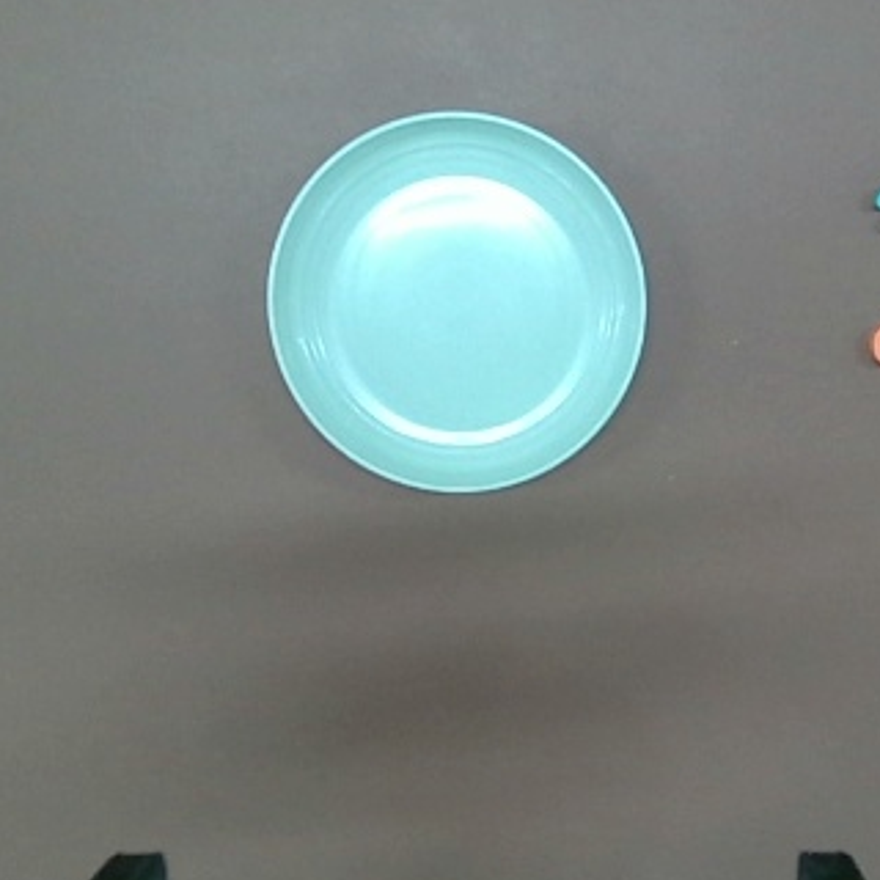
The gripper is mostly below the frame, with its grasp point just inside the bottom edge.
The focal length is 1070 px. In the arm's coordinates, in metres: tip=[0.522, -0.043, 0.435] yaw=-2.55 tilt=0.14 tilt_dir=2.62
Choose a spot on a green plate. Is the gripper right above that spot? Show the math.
Green plate: at (455, 301)
Spot straight below the gripper: (484, 417)
Error right in the picture ~ -0.014 m
Error up in the picture ~ 0.064 m
Picture right, in the arm's axes = (cos(yaw), sin(yaw)) = (cos(-2.55), sin(-2.55)) = (-0.830, -0.558)
Picture up, in the arm's axes = (-sin(yaw), cos(yaw)) = (0.558, -0.830)
Move = error right * picture right + error up * picture up = -0.014 * (-0.830, -0.558) + 0.064 * (0.558, -0.830) = (0.047, -0.045) m
Goal = tip + move = (0.522, -0.043) + (0.047, -0.045) = (0.569, -0.088) m
Distance to move = sqrt(0.047**2 + (-0.045)**2) = 0.065 m
Lined up (within 0.02 m)? 0.065 >= 0.02, so no
